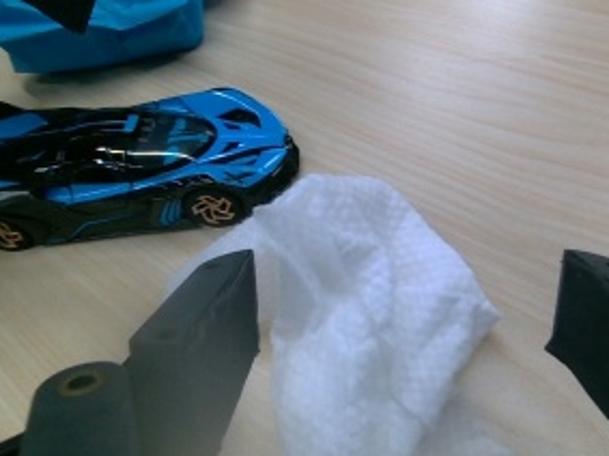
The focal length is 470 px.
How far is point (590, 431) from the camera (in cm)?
13.3
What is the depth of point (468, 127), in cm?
22.2
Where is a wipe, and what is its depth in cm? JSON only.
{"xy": [377, 310], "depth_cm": 13.4}
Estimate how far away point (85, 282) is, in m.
0.185
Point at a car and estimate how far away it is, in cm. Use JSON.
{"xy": [65, 175], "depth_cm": 18.8}
